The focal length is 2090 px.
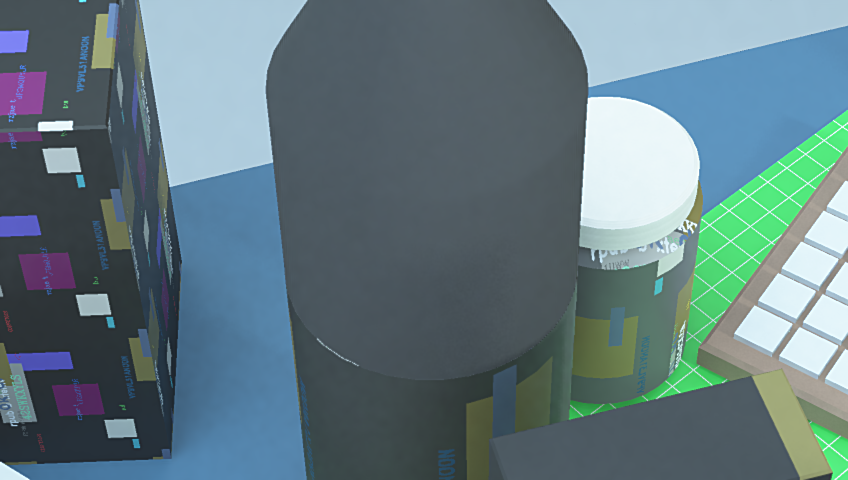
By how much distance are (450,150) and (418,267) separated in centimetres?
4.0

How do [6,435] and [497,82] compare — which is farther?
[6,435]

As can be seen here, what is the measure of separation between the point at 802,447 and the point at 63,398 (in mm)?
288

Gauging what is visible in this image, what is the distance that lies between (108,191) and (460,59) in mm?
172

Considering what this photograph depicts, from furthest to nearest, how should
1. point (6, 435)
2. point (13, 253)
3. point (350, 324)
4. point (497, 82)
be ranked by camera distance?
point (6, 435) → point (13, 253) → point (350, 324) → point (497, 82)

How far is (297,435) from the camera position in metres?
0.78

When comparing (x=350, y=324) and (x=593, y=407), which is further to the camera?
(x=593, y=407)

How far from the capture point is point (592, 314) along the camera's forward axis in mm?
737

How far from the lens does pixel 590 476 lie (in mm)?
563

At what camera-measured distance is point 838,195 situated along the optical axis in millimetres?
827

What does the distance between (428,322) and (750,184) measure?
1.011 feet

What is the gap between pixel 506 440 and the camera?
0.57 m

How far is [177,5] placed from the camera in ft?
6.71

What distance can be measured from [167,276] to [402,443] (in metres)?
0.18

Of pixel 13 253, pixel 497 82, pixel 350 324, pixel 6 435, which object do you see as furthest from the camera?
pixel 6 435

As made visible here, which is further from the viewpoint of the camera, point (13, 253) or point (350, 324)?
point (13, 253)

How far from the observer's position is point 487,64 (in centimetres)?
53.2

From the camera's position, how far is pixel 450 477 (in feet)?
2.09

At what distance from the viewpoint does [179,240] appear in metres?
0.84

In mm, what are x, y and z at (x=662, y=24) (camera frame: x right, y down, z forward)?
(230, -208, 2017)

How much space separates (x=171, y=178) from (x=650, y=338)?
1189mm

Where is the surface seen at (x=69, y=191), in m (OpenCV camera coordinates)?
(-0.112, -0.015, 0.658)

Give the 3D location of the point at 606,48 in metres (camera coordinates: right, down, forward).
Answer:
(0.174, -0.183, 1.997)
